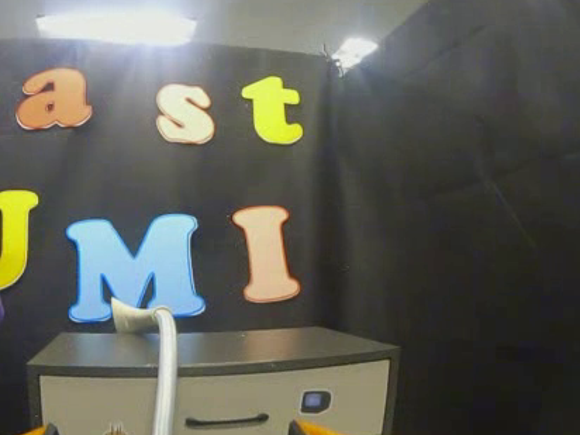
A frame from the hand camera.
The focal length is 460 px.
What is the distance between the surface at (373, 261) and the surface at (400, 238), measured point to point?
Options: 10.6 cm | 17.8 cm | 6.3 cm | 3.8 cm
10.6 cm
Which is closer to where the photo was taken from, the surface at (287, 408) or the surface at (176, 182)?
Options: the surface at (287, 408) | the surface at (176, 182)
the surface at (287, 408)
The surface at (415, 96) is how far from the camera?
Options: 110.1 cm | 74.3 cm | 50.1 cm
110.1 cm
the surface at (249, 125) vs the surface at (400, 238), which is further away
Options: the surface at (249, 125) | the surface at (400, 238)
the surface at (249, 125)
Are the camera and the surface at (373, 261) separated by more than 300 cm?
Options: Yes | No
No
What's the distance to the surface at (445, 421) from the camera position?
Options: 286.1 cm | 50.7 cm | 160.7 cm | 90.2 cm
90.2 cm
